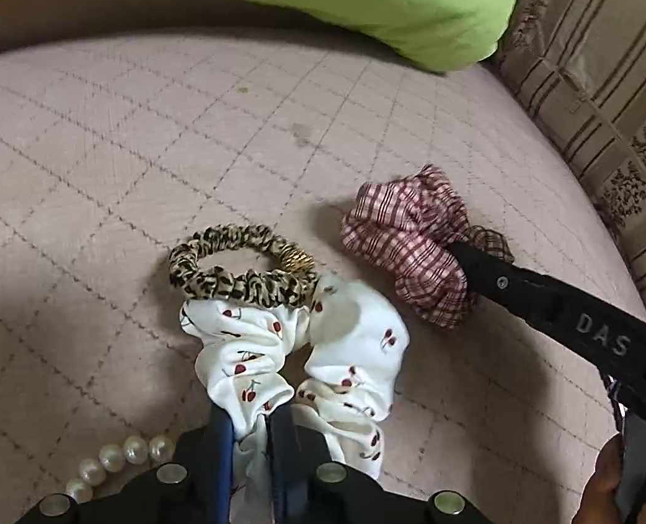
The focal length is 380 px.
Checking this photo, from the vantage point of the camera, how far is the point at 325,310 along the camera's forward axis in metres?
0.123

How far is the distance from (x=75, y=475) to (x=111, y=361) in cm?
4.6

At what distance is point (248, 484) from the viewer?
0.092 meters

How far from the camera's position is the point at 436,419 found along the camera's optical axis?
15.7cm

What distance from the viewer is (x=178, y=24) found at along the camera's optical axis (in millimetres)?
253

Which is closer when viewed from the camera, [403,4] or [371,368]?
[371,368]

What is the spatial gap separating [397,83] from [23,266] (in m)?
0.302

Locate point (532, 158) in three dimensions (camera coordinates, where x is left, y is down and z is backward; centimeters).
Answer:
(-21.5, -10.6, -33.4)

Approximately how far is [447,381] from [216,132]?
6.89 inches

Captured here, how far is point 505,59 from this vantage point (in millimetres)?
424

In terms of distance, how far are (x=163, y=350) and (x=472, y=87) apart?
403mm

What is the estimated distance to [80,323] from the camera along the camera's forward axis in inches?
4.81

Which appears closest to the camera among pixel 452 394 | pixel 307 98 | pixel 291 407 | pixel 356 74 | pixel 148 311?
pixel 291 407

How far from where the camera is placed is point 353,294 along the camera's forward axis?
124mm

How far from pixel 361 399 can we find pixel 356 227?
83 millimetres

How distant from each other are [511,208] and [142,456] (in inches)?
10.95

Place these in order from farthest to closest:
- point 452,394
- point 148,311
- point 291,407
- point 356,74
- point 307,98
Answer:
point 356,74
point 307,98
point 452,394
point 148,311
point 291,407

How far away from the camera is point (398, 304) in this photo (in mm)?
178

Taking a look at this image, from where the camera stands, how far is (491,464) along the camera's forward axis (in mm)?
156

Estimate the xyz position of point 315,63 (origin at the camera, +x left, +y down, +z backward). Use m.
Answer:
(0.000, -0.157, -0.274)

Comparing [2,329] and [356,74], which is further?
[356,74]

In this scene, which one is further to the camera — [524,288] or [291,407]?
[524,288]

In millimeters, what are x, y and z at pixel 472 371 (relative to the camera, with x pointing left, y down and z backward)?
(-78, 52, -177)
